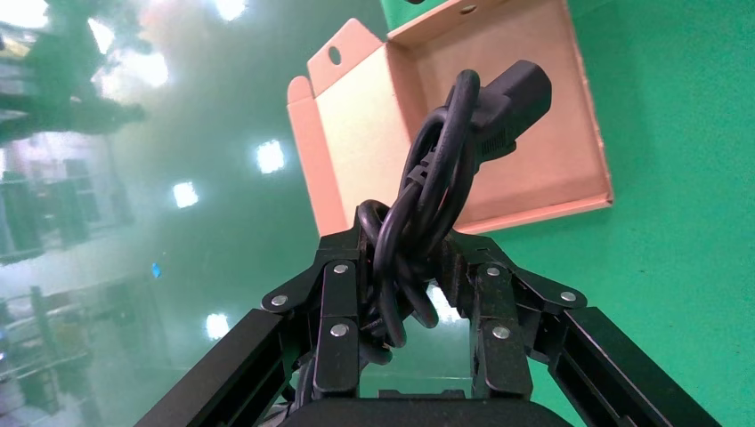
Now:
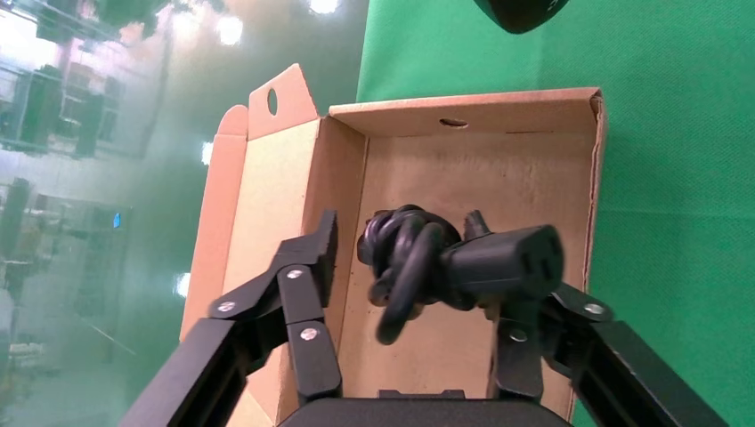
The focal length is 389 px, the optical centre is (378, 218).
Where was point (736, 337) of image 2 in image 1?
[658, 37]
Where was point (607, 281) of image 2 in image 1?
[587, 46]
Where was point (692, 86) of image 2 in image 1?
out of view
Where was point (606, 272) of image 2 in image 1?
[584, 42]
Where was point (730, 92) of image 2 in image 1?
out of view
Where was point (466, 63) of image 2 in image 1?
out of view
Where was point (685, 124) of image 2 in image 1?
out of view
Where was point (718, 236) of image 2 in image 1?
out of view
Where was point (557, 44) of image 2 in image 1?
out of view
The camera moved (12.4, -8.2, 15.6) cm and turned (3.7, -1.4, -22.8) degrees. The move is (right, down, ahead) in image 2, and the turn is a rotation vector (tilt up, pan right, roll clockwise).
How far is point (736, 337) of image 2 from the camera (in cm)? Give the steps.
Same point in image 1: (658, 37)
Lens distortion: small
Corrected for the turn = (658, 37) rotated by (-3.7, 1.4, 22.8) degrees = (711, 186)
Disparity in y = 186 − 337 = -151 px
Pixels from centre = 186 − 218 = -32 px
Depth = (focal length × move down − pixels from centre × move ahead) ÷ disparity = (389 × (-8.2) − (-32) × 15.6) ÷ (-151) = (-3189.8 − (-499.2)) ÷ (-151) = -2690.6 ÷ (-151) = 17.8 cm
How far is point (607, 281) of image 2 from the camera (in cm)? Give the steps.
Same point in image 1: (587, 46)
Lens distortion: small
Corrected for the turn = (587, 46) rotated by (-3.7, 1.4, 22.8) degrees = (641, 167)
Disparity in y = 167 − 281 = -114 px
Pixels from centre = 167 − 218 = -51 px
Depth = (focal length × move down − pixels from centre × move ahead) ÷ disparity = (389 × (-8.2) − (-51) × 15.6) ÷ (-114) = (-3189.8 − (-795.6)) ÷ (-114) = -2394.2 ÷ (-114) = 21.0 cm
